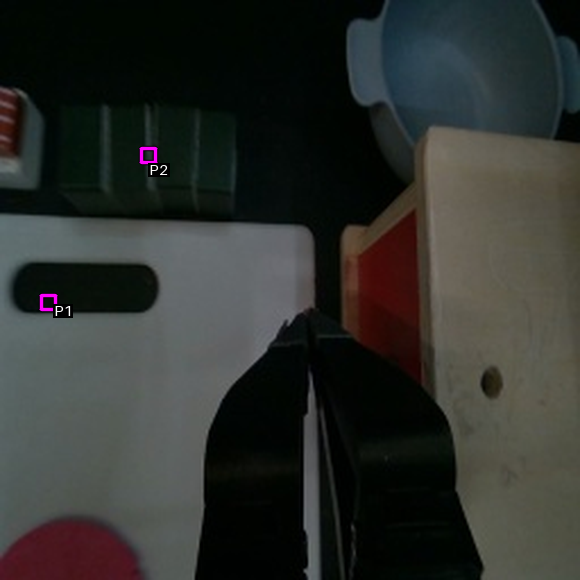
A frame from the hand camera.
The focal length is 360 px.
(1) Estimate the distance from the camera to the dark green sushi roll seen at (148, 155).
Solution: 7.1 inches
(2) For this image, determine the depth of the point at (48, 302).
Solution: 7.7 inches
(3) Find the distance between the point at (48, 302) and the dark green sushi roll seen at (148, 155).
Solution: 3.3 inches
